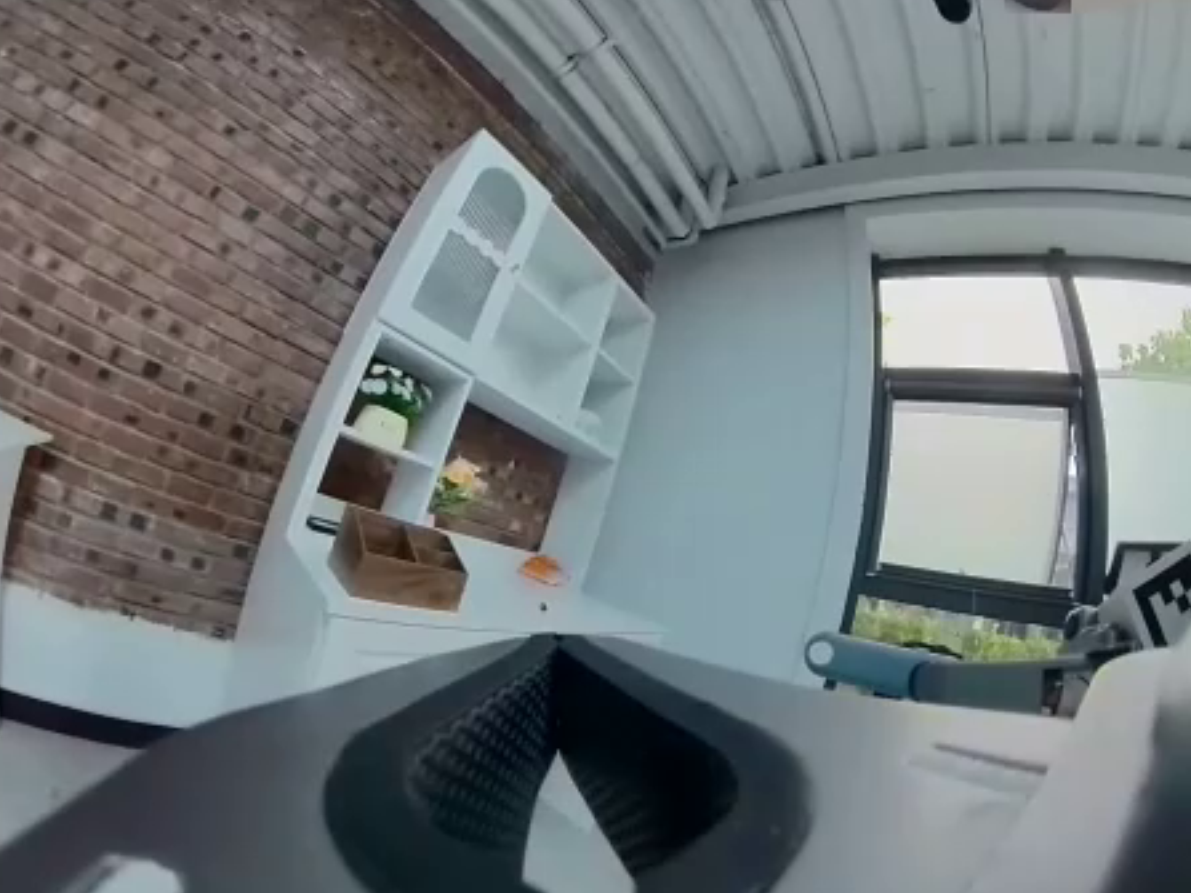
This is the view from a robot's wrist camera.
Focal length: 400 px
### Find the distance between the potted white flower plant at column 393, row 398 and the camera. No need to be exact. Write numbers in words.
Ninety-three centimetres.

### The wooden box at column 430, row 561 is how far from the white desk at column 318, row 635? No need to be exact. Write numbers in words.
Twenty-four centimetres.

